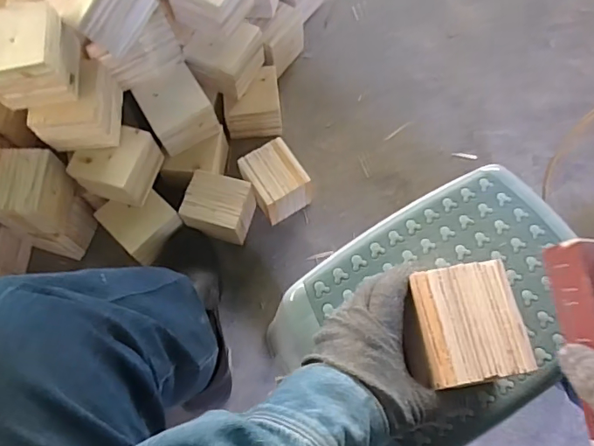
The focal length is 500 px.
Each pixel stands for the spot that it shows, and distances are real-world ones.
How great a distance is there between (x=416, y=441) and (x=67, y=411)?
303 mm

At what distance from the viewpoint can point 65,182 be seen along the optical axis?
76.1 cm

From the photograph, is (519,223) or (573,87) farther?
(573,87)

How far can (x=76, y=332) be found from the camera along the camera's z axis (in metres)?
0.335

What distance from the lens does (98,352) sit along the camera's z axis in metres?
0.351

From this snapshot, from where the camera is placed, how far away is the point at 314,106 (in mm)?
943

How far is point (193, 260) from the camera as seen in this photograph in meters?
0.823

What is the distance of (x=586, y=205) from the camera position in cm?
86.2

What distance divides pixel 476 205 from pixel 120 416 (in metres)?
0.397

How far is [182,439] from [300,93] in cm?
75.9

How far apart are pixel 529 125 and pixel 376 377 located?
2.333 feet

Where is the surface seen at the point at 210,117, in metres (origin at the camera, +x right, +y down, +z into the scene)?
(-0.138, -0.169, 0.797)

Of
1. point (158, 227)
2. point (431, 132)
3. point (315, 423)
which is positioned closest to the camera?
point (315, 423)

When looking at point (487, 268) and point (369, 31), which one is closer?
point (487, 268)

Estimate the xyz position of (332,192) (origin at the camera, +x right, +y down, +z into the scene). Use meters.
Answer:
(0.062, -0.052, 0.863)

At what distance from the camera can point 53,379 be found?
0.985 ft

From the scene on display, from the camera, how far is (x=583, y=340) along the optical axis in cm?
35.2

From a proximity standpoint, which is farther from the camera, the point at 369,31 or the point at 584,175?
the point at 369,31

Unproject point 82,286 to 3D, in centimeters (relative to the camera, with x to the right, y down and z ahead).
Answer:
(-21.0, 6.2, 48.6)

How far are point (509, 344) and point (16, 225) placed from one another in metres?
0.678

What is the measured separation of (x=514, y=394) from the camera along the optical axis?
1.516 feet

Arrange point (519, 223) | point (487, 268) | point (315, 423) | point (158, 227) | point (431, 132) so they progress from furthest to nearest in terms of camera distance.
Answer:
1. point (431, 132)
2. point (158, 227)
3. point (519, 223)
4. point (487, 268)
5. point (315, 423)

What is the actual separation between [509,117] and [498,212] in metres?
0.453
